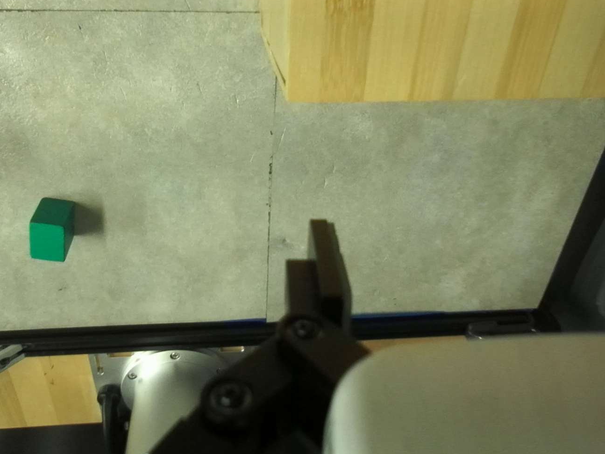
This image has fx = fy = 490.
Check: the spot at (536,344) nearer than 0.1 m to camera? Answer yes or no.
Yes.
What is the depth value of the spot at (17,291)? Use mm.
461 mm.
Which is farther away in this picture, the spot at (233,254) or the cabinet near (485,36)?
The spot at (233,254).
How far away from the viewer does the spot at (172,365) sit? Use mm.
527 mm.
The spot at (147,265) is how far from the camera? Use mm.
469 mm.
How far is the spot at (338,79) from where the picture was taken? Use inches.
9.3 in.
